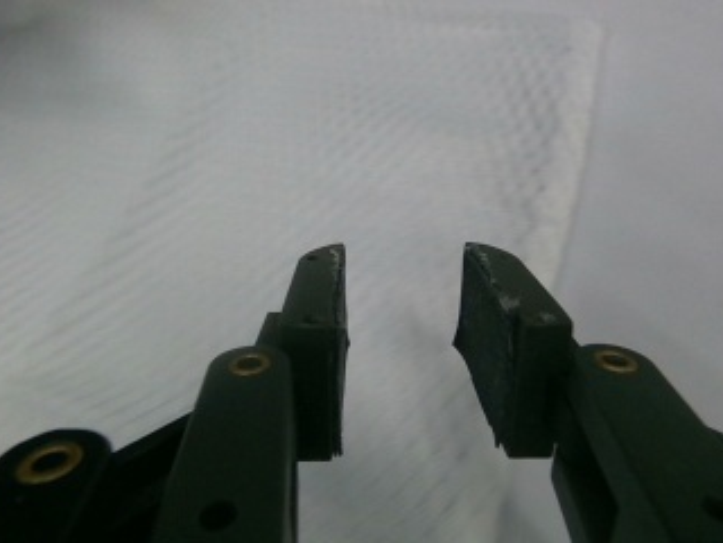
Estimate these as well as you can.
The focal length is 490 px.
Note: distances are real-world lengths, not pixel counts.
Euclidean distance the spot at 315,431 to the spot at 312,168: 12.3 cm
the spot at 269,200 depth value: 17.9 cm
the spot at 534,329 camera range: 7.2 cm
camera depth of the spot at 68,451: 6.2 cm
the spot at 315,431 range from camera: 7.7 cm
point-to-point distance the spot at 68,451–the spot at 288,302: 3.6 cm
real distance the spot at 269,200 to the spot at 534,329: 12.6 cm
